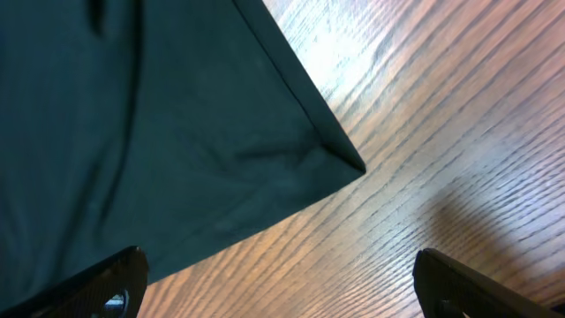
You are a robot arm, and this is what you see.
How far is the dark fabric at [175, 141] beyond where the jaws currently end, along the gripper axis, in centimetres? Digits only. 16.0
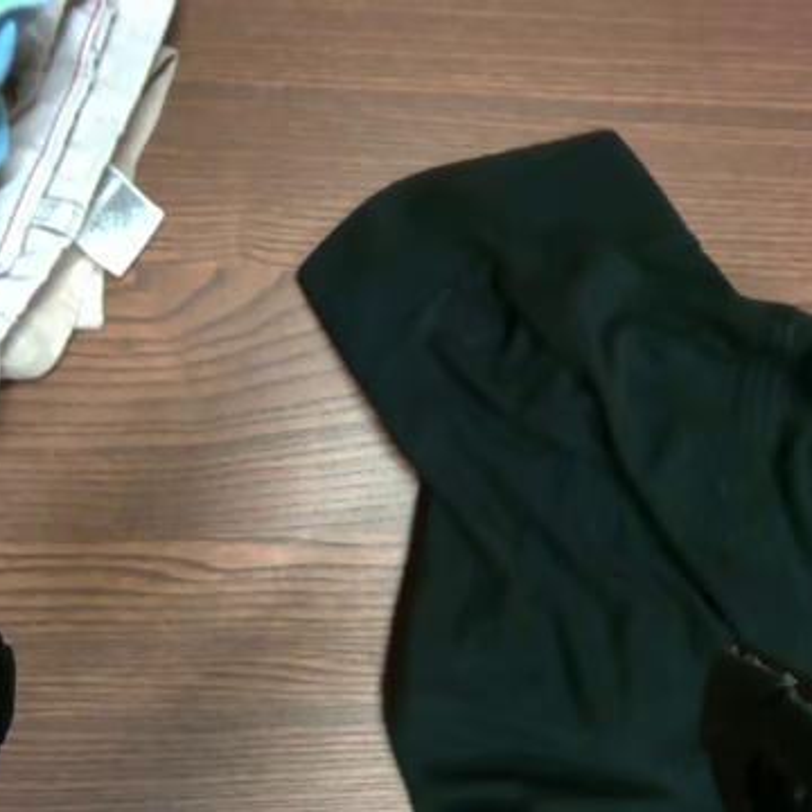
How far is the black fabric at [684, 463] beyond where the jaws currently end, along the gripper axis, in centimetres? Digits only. 22.3
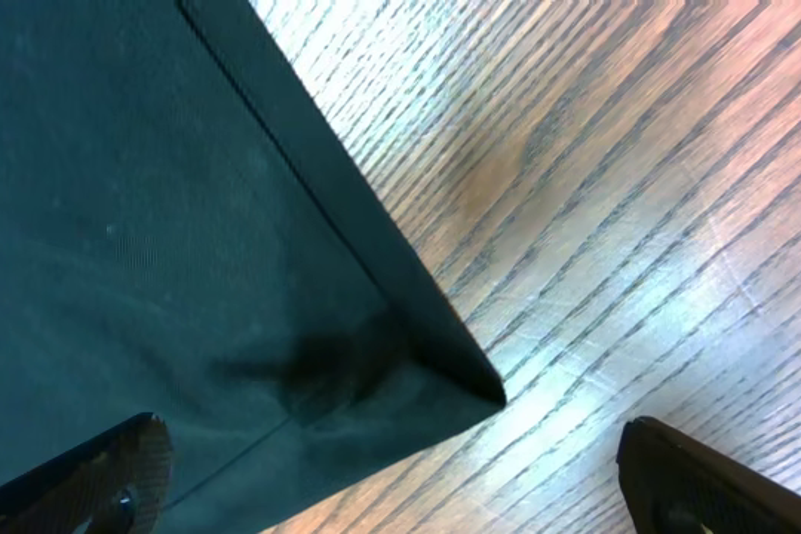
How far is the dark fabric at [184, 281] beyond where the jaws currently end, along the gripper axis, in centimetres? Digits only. 7.1
